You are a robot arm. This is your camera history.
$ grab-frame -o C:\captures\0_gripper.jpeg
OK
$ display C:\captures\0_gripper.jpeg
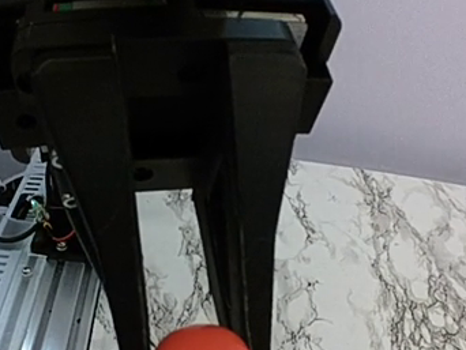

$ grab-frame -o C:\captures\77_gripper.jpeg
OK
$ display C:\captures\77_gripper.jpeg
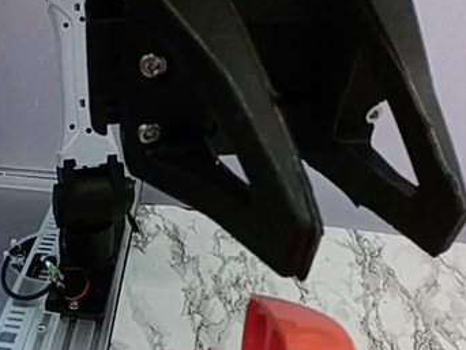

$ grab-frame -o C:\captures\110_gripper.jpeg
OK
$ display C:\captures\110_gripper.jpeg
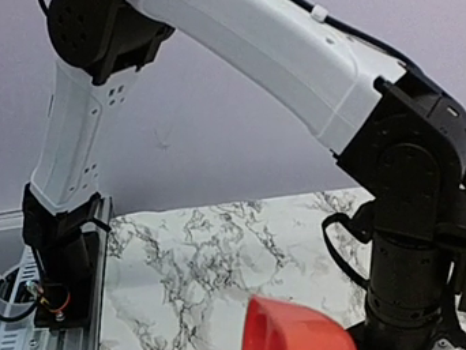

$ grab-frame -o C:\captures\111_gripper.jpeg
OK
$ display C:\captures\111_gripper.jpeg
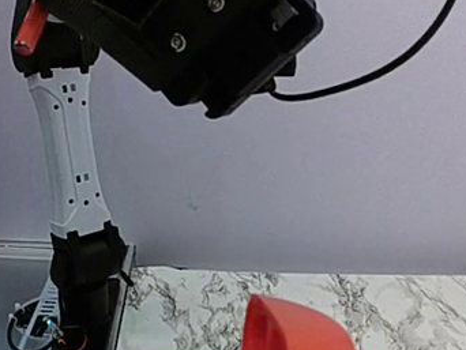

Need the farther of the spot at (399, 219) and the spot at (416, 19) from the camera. the spot at (399, 219)
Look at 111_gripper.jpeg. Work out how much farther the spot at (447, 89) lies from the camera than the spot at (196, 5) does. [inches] 24.1 inches
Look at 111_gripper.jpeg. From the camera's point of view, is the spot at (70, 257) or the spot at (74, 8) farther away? the spot at (70, 257)
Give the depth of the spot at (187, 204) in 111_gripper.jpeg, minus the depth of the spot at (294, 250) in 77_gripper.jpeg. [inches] 27.9 inches
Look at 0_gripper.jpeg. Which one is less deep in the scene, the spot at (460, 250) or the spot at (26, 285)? the spot at (26, 285)
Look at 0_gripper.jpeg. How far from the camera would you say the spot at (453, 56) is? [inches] 27.1 inches
